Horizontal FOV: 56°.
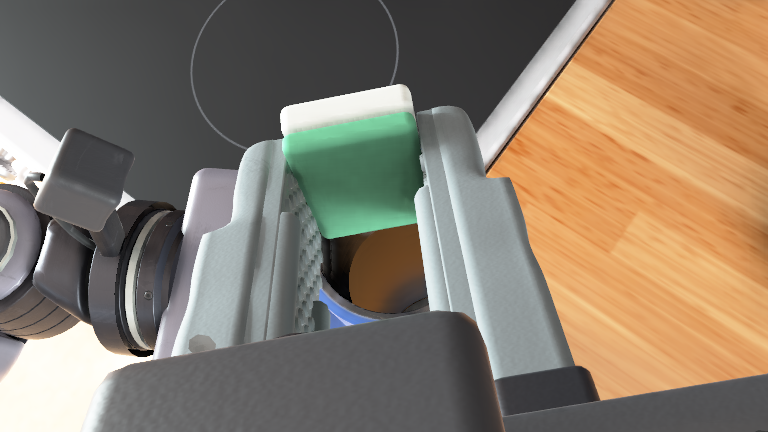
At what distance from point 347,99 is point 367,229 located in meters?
0.035

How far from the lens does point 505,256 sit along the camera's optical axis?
107 millimetres

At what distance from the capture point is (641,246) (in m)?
0.443

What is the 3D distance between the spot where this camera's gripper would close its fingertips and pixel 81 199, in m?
0.125

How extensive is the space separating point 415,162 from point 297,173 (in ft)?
0.077

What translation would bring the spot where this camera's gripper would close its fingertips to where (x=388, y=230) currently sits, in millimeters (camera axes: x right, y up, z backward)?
(6, -14, -145)

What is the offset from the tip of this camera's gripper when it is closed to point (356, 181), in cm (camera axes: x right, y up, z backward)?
(-0.2, -0.1, 1.1)

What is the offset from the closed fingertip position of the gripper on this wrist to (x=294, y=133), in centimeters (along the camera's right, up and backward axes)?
(-1.3, 0.8, 2.0)

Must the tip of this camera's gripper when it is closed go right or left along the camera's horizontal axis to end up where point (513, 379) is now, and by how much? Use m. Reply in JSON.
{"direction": "right", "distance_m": 0.019}

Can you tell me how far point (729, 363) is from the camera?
1.365 ft

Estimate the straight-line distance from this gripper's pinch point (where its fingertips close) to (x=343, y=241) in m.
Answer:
0.085

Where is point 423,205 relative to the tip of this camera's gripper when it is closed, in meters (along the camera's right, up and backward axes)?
(0.011, -0.006, 0.035)

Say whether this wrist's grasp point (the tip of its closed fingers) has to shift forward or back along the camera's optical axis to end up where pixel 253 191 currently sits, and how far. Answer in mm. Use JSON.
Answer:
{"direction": "back", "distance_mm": 23}

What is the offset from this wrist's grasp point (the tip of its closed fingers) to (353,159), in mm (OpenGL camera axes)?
(-2, 3, 17)

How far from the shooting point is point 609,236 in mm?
448

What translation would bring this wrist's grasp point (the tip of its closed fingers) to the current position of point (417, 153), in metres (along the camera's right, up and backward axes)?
(0.011, 0.004, 0.016)

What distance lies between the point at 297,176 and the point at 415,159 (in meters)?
0.024

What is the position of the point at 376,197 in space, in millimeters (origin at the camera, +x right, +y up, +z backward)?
(-2, 4, -153)

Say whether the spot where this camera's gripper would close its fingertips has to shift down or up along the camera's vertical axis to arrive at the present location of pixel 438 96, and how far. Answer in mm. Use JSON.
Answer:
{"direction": "up", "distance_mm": 72}

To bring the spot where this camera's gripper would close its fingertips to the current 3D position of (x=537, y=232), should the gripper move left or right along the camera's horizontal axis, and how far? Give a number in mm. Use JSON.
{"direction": "right", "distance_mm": 100}
